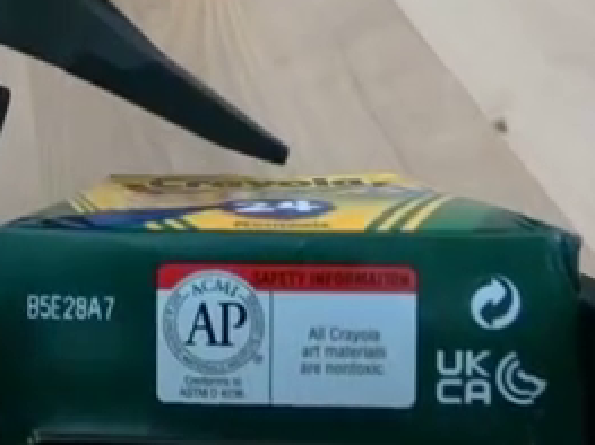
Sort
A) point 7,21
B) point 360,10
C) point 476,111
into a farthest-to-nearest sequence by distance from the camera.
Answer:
point 360,10
point 476,111
point 7,21

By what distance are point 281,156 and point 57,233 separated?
3.64 inches

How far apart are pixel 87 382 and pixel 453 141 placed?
15.9 cm

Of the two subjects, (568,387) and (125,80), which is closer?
(568,387)

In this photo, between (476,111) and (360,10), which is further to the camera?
(360,10)

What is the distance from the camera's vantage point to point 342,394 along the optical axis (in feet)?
0.258

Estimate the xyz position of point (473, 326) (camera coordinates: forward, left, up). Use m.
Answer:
(0.081, -0.018, -0.011)

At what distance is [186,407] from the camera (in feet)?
0.254

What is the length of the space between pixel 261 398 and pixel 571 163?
14.9cm

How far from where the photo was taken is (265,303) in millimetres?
78

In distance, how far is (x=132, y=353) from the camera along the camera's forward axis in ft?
0.255

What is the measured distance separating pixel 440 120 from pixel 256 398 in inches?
6.24

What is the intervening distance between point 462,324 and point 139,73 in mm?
97

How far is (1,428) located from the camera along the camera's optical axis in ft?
0.256

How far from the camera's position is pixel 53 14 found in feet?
0.477

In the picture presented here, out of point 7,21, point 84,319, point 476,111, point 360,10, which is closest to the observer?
point 84,319

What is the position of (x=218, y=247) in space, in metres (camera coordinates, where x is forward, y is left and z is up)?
(0.079, 0.009, -0.003)

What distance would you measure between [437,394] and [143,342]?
0.031 metres

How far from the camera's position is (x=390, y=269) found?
0.080 m

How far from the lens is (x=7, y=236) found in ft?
0.257

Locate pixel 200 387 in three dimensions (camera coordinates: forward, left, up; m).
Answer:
(0.078, 0.010, -0.017)

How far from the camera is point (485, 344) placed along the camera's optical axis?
81 mm

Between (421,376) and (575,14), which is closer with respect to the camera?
(421,376)
